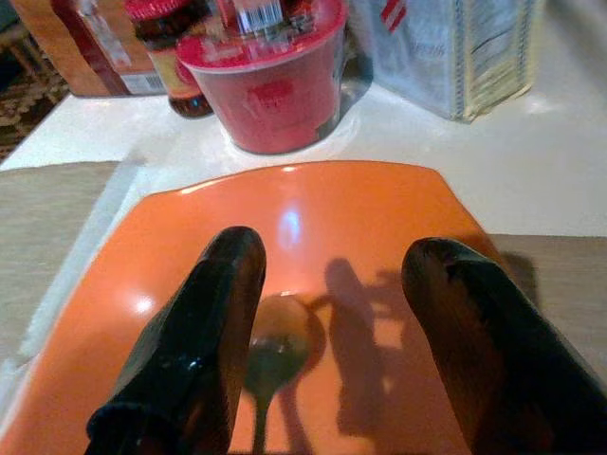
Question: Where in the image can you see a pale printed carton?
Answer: (465, 52)

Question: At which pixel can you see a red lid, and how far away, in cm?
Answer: (327, 21), 25.3cm

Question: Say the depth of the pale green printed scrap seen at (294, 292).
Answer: I can't find the pale green printed scrap in this picture.

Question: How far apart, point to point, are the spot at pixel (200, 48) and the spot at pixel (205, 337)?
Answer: around 25.9cm

